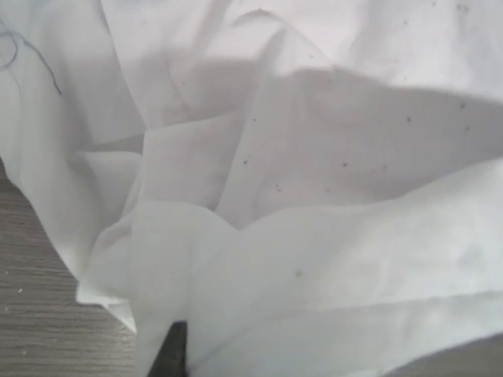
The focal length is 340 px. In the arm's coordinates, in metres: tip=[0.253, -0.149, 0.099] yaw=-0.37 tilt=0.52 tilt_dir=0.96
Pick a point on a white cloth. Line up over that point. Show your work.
White cloth: at (407, 93)
Spot straight below the gripper: (185, 260)
Gap right in the picture: about 0.118 m
Gap up in the picture: about 0.084 m
Picture right, in the arm's axes = (cos(yaw), sin(yaw)) = (cos(-0.37), sin(-0.37)) = (0.932, -0.362)
Picture up, in the arm's axes = (-sin(yaw), cos(yaw)) = (0.362, 0.932)
Move = gap right * picture right + gap up * picture up = 0.118 * (0.932, -0.362) + 0.084 * (0.362, 0.932) = (0.140, 0.036) m
Target = tip + move = (0.253, -0.149) + (0.140, 0.036) = (0.393, -0.113) m
Distance to move = sqrt(0.140^2 + 0.036^2) = 0.145 m
Lined up before moving (within 0.02 m)? 0.145 >= 0.02, so no
